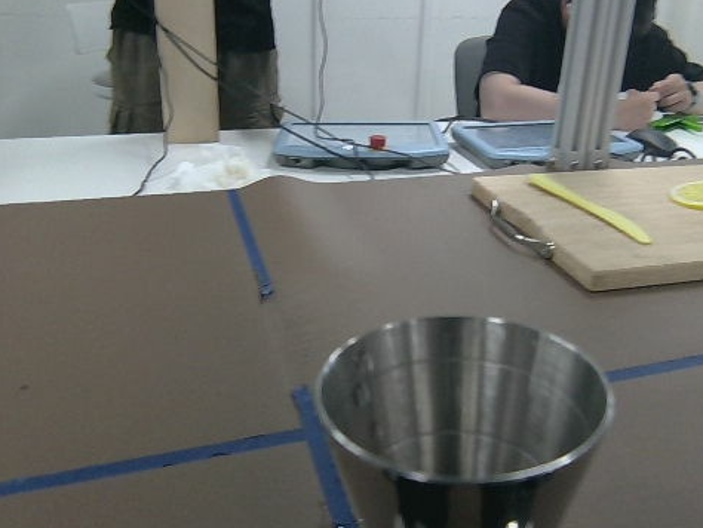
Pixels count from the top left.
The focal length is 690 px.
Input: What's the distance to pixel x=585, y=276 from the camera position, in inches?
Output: 19.9 in
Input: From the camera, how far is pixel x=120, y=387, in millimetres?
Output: 396 mm
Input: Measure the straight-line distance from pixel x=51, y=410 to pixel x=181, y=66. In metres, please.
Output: 0.942 m
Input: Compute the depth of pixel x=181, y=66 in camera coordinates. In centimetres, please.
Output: 120.9 cm
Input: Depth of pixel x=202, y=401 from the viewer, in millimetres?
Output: 384 mm
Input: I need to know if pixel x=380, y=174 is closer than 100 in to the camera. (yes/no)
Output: yes
